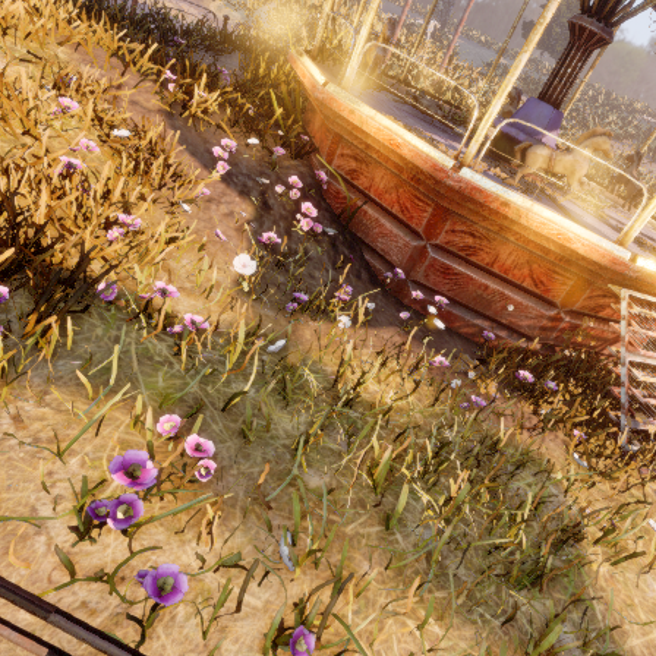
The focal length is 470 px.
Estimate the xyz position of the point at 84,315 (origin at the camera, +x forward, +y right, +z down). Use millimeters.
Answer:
(3255, -1577, -79)

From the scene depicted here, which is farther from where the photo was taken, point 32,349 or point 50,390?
point 32,349

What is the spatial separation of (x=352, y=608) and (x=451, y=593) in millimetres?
511

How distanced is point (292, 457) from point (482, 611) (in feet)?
4.64

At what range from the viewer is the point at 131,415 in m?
2.69

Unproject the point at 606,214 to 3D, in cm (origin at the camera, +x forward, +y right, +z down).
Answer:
(748, 470, -191)

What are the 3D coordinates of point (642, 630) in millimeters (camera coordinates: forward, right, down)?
(2771, 2011, 1932)

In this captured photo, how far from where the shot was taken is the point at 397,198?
5632 mm

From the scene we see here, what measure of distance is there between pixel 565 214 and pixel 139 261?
522cm

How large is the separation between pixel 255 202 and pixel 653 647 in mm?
5395

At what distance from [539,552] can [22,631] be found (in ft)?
9.76

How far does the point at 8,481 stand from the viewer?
2217mm

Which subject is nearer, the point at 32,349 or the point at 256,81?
the point at 32,349

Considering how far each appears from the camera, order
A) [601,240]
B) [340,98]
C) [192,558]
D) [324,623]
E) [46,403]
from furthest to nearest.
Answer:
[340,98] → [601,240] → [46,403] → [192,558] → [324,623]

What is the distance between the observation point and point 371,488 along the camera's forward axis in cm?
275

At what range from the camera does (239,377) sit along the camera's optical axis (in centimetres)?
350

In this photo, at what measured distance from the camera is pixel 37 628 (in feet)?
6.02

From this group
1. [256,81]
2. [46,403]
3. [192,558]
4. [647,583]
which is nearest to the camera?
[192,558]

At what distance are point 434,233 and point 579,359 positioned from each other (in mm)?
2470

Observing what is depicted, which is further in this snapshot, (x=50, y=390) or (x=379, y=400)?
(x=379, y=400)

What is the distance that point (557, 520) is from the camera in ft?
11.0

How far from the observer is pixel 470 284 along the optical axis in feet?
18.2

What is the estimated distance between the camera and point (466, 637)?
2.33m
